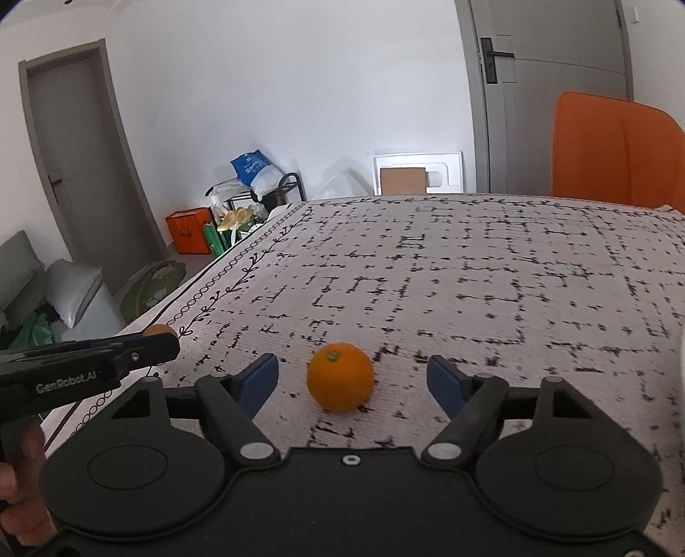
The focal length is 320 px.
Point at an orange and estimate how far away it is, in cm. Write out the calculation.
Location: (338, 372)
Edge pixels: (307, 377), (373, 377)
Span in the image = 373 - 307 = 66 px
Physical span ≈ 3.5 cm
Distance = focal length * physical span / span in the image = 320 * 3.5 / 66 = 17.0 cm
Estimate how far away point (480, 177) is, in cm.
145.8
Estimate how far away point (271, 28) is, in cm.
131.5
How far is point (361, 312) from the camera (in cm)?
23.6
